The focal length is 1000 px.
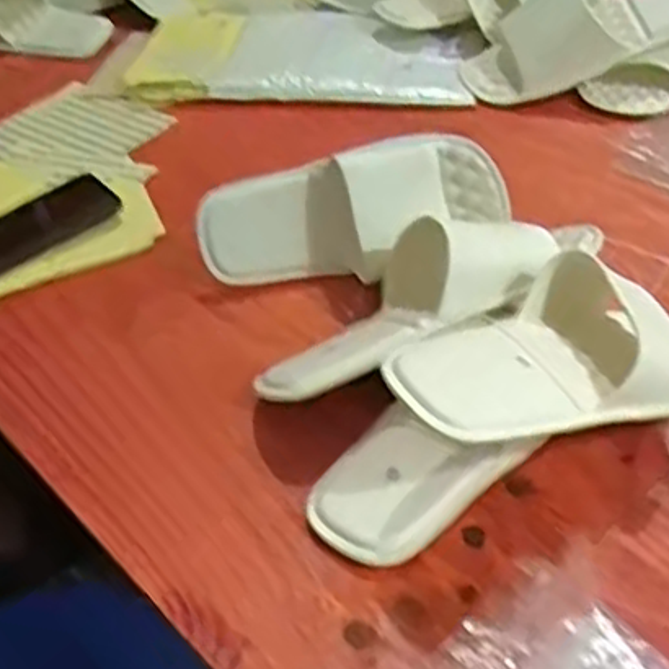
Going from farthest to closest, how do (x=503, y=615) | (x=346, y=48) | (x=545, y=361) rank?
1. (x=346, y=48)
2. (x=545, y=361)
3. (x=503, y=615)

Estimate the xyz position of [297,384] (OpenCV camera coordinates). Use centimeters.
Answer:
(-2.4, 3.2, 65.5)

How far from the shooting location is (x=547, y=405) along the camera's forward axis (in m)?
0.57

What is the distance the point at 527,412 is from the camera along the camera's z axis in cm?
56.9

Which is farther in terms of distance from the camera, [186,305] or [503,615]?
[186,305]

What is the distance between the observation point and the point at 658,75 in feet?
3.00

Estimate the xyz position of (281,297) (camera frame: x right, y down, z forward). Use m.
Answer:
(-0.042, -0.029, 0.784)

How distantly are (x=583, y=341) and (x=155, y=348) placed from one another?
1.032 ft

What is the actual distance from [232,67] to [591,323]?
54.0cm

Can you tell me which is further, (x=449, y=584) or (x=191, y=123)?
(x=191, y=123)

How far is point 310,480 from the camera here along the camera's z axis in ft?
2.06

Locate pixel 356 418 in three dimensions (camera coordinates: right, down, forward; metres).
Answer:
(0.014, 0.054, 0.645)

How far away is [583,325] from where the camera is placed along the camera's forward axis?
2.239ft

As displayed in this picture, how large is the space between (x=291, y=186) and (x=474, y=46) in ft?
1.21

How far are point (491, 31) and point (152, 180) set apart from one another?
14.92 inches

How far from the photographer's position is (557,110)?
0.94 meters

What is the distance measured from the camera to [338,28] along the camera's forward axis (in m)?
1.09

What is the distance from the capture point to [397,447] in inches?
24.85

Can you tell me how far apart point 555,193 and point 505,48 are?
0.24 metres

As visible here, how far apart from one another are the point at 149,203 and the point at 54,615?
36.2 centimetres

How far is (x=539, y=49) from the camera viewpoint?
0.94m

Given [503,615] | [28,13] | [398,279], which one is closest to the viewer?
[503,615]

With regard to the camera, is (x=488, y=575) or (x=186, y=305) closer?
(x=488, y=575)
